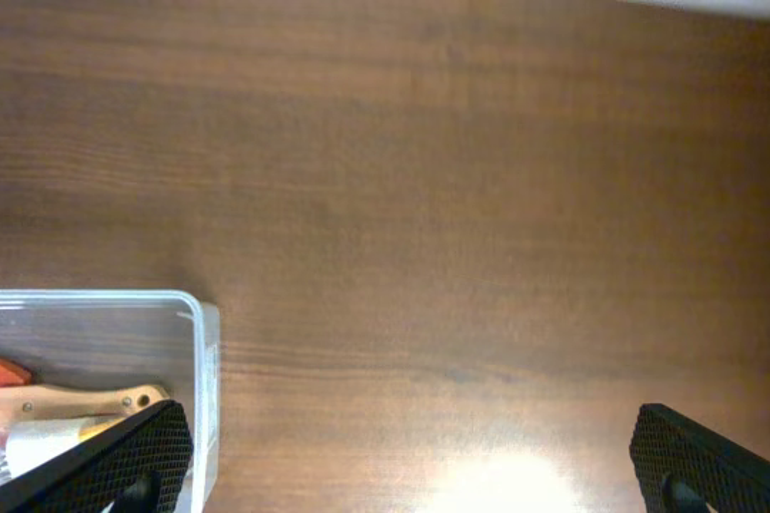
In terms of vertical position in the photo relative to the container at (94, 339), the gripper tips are further down.
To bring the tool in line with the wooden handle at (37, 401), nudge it left.
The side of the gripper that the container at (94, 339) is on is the left.
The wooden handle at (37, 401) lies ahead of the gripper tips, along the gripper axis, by 9 inches.
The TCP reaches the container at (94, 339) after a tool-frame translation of 11 inches left, 7 inches down and 10 inches forward.
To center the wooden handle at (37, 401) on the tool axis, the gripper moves 12 inches left and 8 inches down.
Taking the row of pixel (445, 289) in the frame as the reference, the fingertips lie below it.
